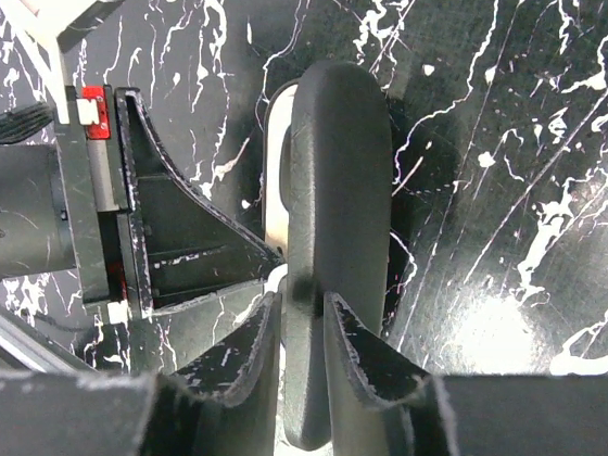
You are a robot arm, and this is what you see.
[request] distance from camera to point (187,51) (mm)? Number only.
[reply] 260
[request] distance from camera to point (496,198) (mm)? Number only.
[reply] 191
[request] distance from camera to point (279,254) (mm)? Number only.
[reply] 235
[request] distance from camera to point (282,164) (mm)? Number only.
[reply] 224
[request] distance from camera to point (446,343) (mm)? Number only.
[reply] 213
